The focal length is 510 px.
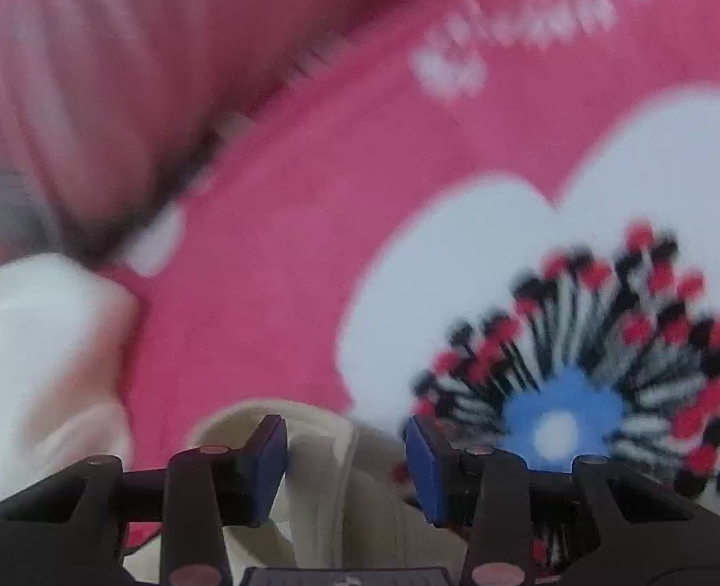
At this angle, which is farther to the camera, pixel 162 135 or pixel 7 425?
pixel 162 135

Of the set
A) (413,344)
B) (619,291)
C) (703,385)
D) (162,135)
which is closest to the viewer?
(703,385)

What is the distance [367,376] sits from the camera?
0.695ft

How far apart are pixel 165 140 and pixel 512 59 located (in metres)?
0.295

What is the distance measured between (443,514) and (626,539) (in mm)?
39

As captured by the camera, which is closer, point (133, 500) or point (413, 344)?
point (133, 500)

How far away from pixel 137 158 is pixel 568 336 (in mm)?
382

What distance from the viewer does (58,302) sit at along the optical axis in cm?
37.4

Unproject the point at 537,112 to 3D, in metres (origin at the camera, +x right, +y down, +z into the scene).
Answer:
(0.077, -0.079, 0.208)

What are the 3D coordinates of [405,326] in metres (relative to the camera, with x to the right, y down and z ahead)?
(0.018, 0.013, 0.209)

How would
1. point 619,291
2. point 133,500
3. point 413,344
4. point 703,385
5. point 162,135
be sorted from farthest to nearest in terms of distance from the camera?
1. point 162,135
2. point 413,344
3. point 619,291
4. point 703,385
5. point 133,500

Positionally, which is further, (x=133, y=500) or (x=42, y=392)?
(x=42, y=392)

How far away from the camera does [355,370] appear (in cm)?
21.8

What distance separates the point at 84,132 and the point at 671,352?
1.346ft

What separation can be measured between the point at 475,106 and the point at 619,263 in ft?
0.378

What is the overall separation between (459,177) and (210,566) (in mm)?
197

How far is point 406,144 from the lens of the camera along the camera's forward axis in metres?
0.257

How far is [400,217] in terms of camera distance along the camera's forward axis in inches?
9.37

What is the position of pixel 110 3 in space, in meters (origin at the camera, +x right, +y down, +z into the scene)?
(-0.162, -0.190, 0.273)

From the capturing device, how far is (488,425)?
0.166 metres

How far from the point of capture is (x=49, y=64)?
0.298 m

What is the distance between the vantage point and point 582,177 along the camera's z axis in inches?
7.11

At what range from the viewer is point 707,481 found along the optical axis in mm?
111
